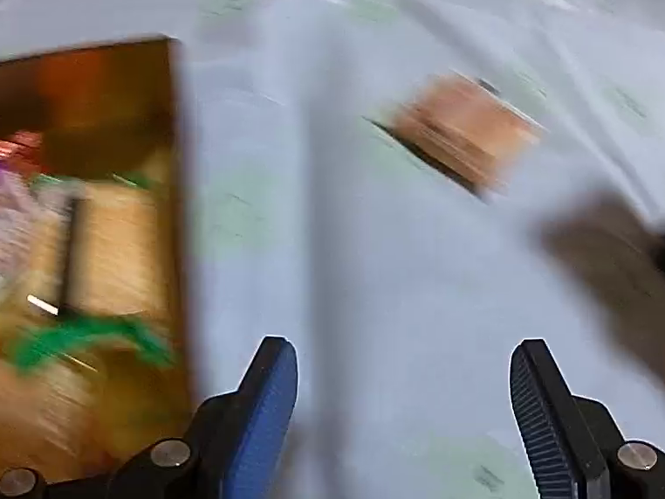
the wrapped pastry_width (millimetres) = 65
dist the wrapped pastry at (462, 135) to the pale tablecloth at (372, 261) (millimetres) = 86
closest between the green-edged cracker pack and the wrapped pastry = green-edged cracker pack
